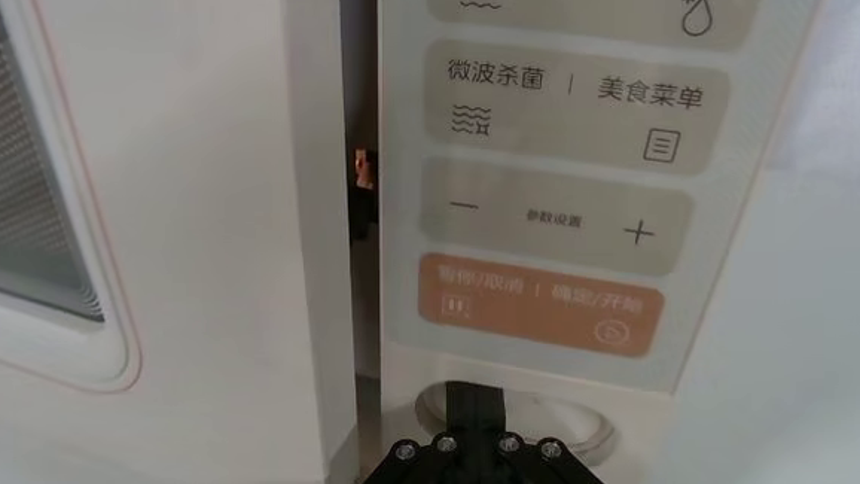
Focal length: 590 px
Could you estimate how far the orange key is from the camera? Use centimeters. -> About 14.3 cm from the camera.
What's the end-to-end length of the orange key? Use centimeters. -> I'd guess 5.8 cm.
Depth of the cream oval button from the viewer? Use centimeters. -> Roughly 16.4 cm.
From where this photo was taken, how far away is the control panel? Use centimeters. -> It's roughly 11.4 cm from the lens.
